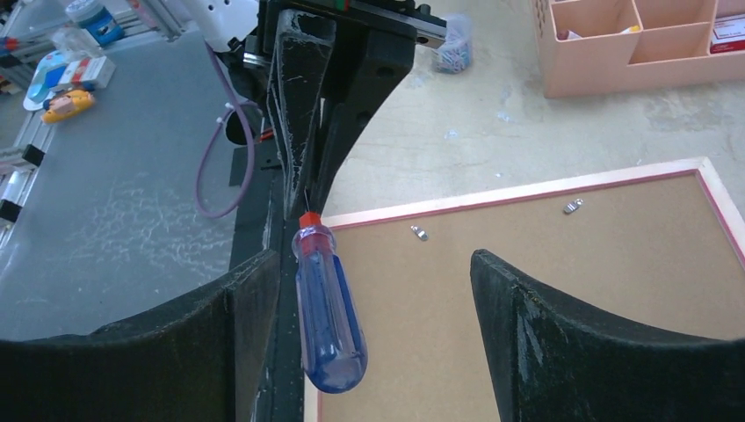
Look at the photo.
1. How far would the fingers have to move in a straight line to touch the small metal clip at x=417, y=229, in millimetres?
Distance is 288 millimetres.
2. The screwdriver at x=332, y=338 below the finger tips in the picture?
Yes.
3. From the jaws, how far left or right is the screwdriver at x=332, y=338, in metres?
About 0.013 metres left, I think.
